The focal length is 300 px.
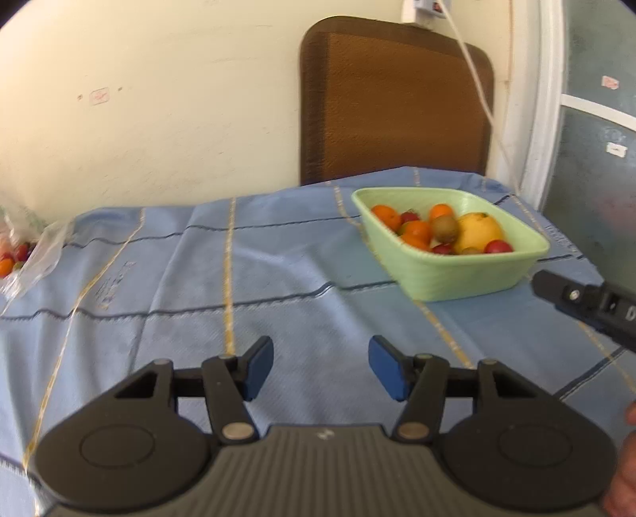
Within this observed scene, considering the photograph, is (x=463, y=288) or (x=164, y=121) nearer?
(x=463, y=288)

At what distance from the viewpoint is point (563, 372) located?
6.54 inches

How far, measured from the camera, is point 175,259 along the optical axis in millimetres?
284

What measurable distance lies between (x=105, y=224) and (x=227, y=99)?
0.27 metres

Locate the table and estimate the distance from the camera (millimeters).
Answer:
(278, 254), 294 millimeters

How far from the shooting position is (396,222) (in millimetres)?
310

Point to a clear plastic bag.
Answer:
(35, 254)

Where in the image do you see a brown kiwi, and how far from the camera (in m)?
(445, 226), 0.256 m

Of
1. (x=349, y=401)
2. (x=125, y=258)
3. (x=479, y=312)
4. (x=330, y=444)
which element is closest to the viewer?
(x=330, y=444)

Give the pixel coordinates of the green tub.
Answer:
(437, 278)

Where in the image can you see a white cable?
(481, 97)

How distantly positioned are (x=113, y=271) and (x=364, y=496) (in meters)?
0.33

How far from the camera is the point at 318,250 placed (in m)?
0.30

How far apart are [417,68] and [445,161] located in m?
0.18

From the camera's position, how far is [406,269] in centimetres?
22.8

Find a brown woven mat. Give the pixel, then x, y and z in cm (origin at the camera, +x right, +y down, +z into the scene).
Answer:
(397,99), at (11.5, -27.7, 40.5)

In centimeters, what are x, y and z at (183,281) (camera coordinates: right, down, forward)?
(-13.3, 0.8, 25.5)

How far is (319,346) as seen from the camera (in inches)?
7.78

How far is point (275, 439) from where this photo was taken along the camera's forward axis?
56mm

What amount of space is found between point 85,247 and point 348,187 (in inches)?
15.40

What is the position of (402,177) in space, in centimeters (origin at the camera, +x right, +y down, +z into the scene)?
(13.1, -16.1, 47.3)

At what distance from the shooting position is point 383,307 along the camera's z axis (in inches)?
9.17

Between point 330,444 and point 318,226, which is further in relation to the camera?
point 318,226
